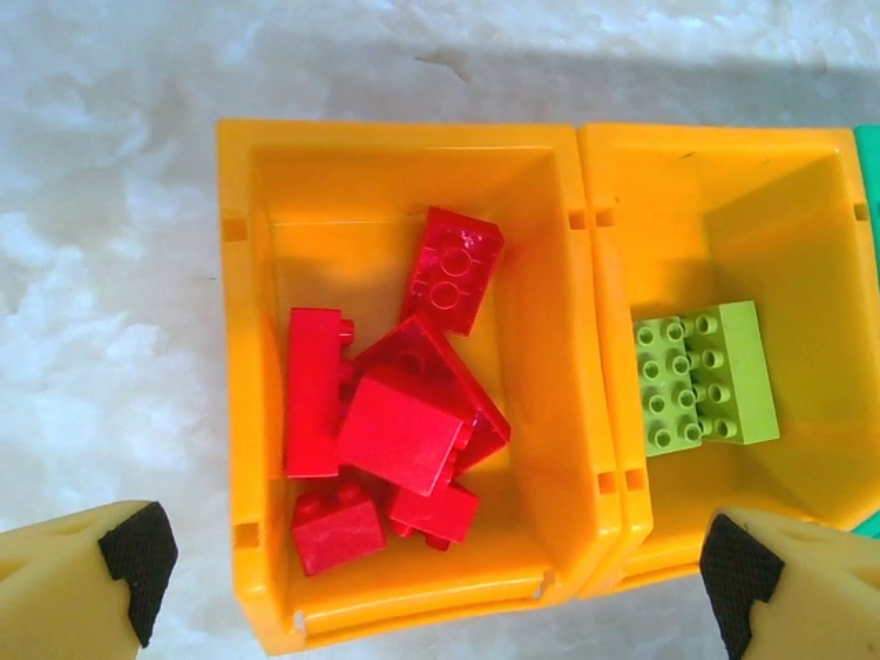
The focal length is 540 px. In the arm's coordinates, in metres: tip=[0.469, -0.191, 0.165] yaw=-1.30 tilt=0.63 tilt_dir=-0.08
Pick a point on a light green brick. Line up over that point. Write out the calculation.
Light green brick: at (722, 336)
Where the gripper would land: (365, 469)
Offset right in the picture ≈ 0.161 m
Offset up in the picture ≈ 0.055 m
Picture right, in the arm's axes = (cos(yaw), sin(yaw)) = (cos(-1.30), sin(-1.30)) = (0.267, -0.964)
Picture up, in the arm's axes = (-sin(yaw), cos(yaw)) = (0.964, 0.267)
Move = offset right * picture right + offset up * picture up = 0.161 * (0.267, -0.964) + 0.055 * (0.964, 0.267) = (0.096, -0.141) m
Target = tip + move = (0.469, -0.191) + (0.096, -0.141) = (0.565, -0.332) m
Length of the move = sqrt(0.096^2 + (-0.141)^2) = 0.171 m
Lined up already (within 0.02 m)? 0.171 >= 0.02, so no
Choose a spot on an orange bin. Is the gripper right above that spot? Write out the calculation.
Orange bin: at (325, 202)
Where the gripper would land: (365, 469)
Offset right in the picture ≈ -0.017 m
Offset up in the picture ≈ 0.103 m
Picture right, in the arm's axes = (cos(yaw), sin(yaw)) = (cos(-1.30), sin(-1.30)) = (0.267, -0.964)
Picture up, in the arm's axes = (-sin(yaw), cos(yaw)) = (0.964, 0.267)
Move = offset right * picture right + offset up * picture up = -0.017 * (0.267, -0.964) + 0.103 * (0.964, 0.267) = (0.095, 0.044) m
Target = tip + move = (0.469, -0.191) + (0.095, 0.044) = (0.564, -0.147) m
Length of the move = sqrt(0.095^2 + 0.044^2) = 0.105 m
Lined up (within 0.02 m)? 0.105 >= 0.02, so no
